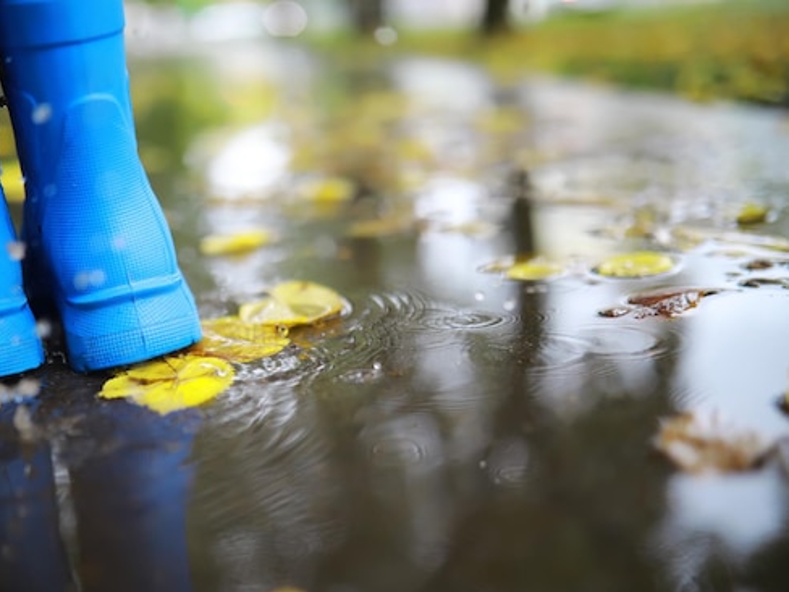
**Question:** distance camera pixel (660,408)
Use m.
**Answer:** Roughly 0.580 meters.

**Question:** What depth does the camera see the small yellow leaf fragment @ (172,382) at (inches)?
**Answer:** Roughly 25.1 inches.

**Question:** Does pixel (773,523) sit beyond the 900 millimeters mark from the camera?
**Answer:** nope

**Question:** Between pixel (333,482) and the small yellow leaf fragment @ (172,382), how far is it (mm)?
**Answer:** Straight line: 120 millimeters.

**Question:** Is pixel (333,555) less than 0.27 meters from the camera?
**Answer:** nope

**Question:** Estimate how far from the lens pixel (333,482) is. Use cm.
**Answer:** Estimated at 54.7 centimeters.

